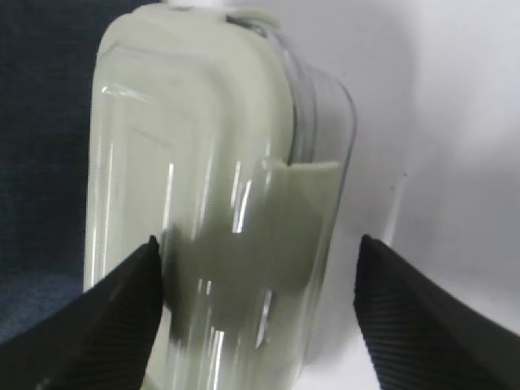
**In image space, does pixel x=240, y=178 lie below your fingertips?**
No.

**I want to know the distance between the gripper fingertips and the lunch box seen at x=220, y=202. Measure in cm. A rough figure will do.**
The lunch box seen at x=220, y=202 is 3 cm away.

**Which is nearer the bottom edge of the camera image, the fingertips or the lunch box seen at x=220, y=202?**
The fingertips are closer to the bottom edge than the lunch box seen at x=220, y=202.

